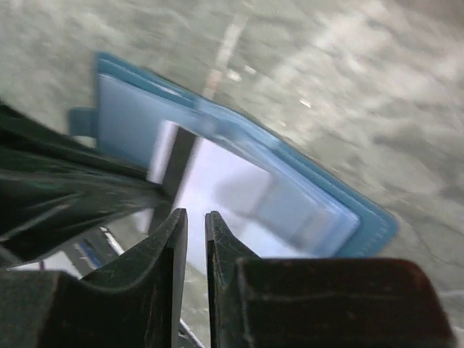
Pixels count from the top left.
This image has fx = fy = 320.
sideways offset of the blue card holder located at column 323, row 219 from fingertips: 5.0 centimeters right.
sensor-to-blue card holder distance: 13.3 centimeters.
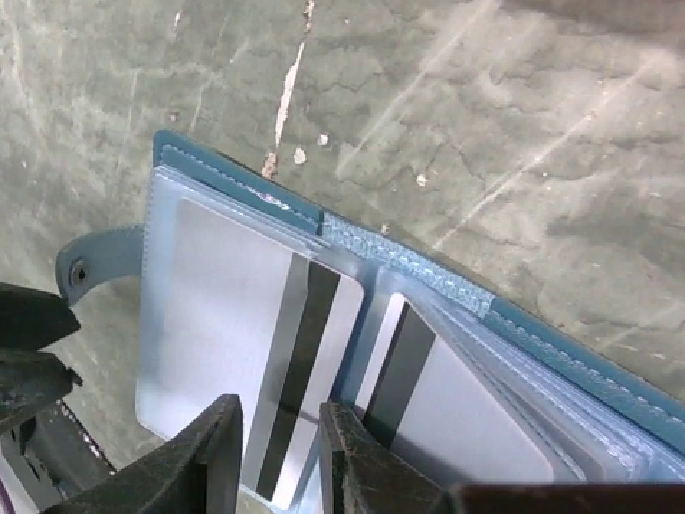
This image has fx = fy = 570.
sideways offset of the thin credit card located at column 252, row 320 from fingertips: 1.1 centimeters left.
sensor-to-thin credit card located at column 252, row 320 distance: 15.4 centimeters.
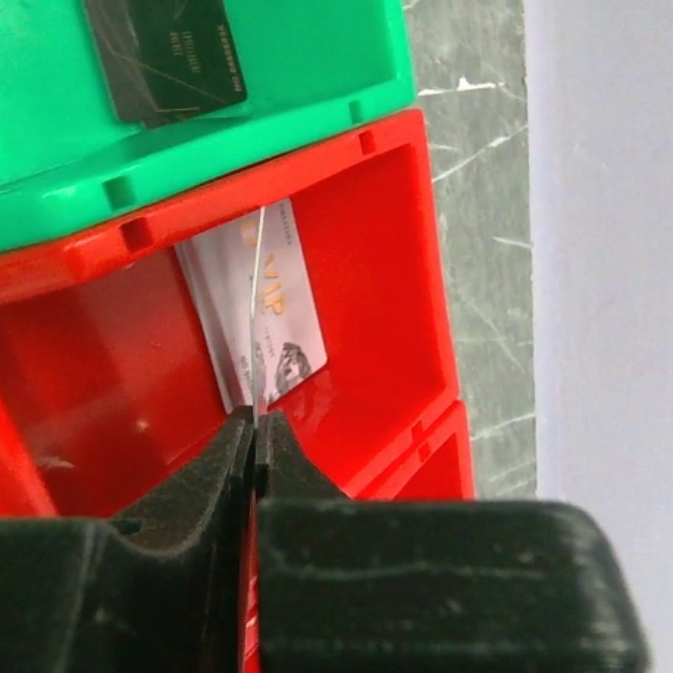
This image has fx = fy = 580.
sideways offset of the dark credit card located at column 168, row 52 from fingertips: 3.9 centimeters left.
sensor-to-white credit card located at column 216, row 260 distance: 22.8 centimeters.
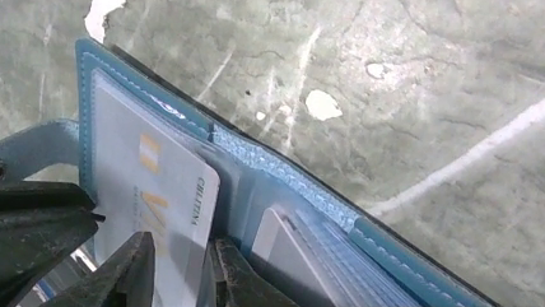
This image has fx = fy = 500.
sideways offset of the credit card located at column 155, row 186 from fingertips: 1.1 centimeters left.
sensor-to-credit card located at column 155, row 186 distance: 15.3 centimeters.
